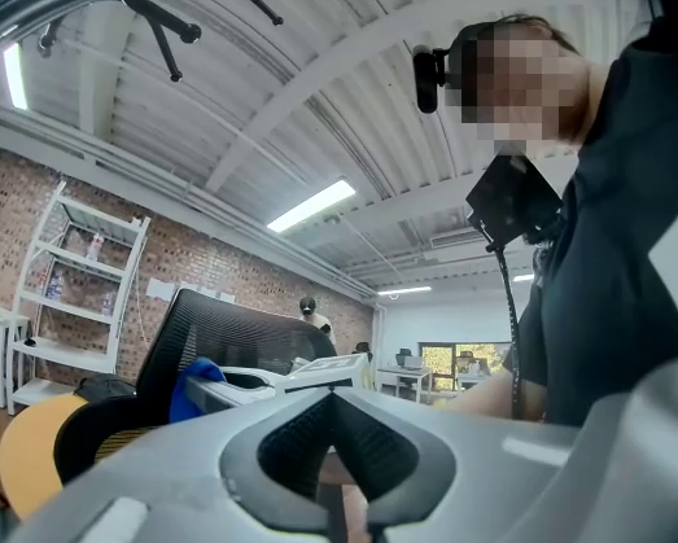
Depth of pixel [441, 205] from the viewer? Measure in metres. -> 2.13 m
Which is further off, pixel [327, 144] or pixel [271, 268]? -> Pixel [271, 268]
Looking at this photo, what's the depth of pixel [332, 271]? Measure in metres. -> 3.83 m
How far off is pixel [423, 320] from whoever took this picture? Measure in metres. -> 4.66 m
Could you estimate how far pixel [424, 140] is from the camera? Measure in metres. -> 1.69 m
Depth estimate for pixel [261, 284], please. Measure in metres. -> 3.02 m
